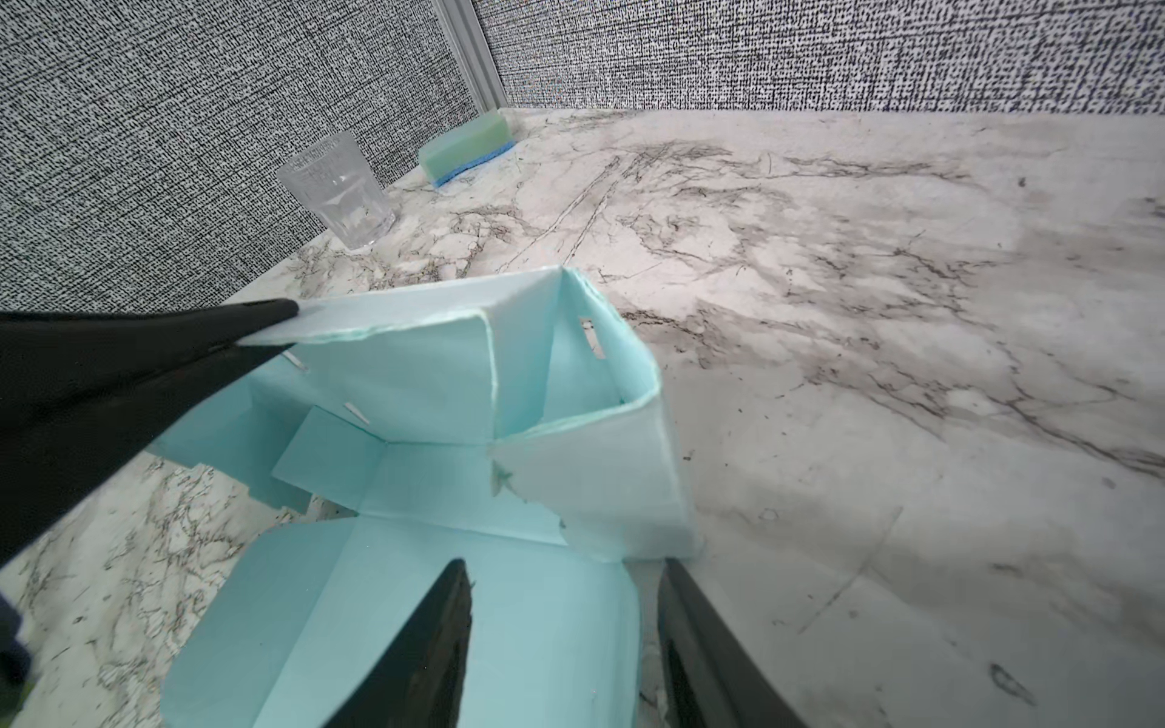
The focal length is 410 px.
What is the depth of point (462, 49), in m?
0.624
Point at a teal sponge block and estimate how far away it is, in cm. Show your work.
Location: (479, 140)
Endpoints: (423, 169), (506, 125)
Size in pixels = sqrt((506 - 423)^2 + (169 - 125)^2) = 94 px
Actual size: about 11.0 cm
Distance from the camera = focal length * actual size / size in pixels = 410 * 11.0 / 94 = 48.0 cm
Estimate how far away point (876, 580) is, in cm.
12.7
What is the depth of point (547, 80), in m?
0.571
